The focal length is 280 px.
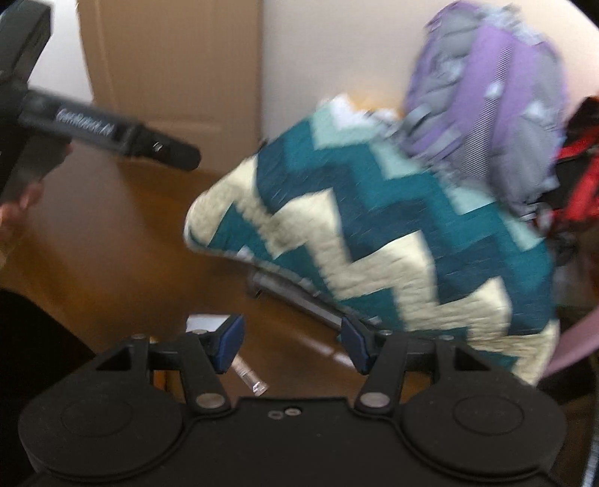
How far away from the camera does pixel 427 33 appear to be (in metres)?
0.47

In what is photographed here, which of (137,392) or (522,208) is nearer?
(137,392)

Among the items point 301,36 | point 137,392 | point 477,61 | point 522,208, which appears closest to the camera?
point 137,392

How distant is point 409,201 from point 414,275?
0.433ft

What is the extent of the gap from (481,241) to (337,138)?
1.097 ft

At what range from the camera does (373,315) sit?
1.537ft

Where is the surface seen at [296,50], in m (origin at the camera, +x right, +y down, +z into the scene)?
(0.004, -0.615, 0.673)

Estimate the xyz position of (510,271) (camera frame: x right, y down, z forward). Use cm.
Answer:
(34.8, 2.7, 35.3)

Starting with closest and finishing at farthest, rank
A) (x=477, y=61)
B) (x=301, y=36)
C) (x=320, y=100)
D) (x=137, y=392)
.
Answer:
1. (x=137, y=392)
2. (x=477, y=61)
3. (x=301, y=36)
4. (x=320, y=100)

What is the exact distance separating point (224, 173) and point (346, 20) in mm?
711

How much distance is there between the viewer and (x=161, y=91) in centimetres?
80.5

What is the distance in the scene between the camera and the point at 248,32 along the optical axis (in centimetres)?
59.6

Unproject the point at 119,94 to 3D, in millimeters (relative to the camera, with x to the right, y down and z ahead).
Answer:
(-726, -665, 845)

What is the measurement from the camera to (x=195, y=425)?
0.04m

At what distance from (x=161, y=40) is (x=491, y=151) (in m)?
0.99

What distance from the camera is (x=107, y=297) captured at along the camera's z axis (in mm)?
694

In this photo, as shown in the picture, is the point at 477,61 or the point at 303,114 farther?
the point at 303,114

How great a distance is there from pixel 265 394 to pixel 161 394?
605mm

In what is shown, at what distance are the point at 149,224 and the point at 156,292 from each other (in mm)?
275

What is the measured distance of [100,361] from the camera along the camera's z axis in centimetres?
6.2

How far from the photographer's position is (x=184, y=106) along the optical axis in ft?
2.74

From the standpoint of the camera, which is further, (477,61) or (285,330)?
(285,330)

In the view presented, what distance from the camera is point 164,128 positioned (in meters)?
0.93
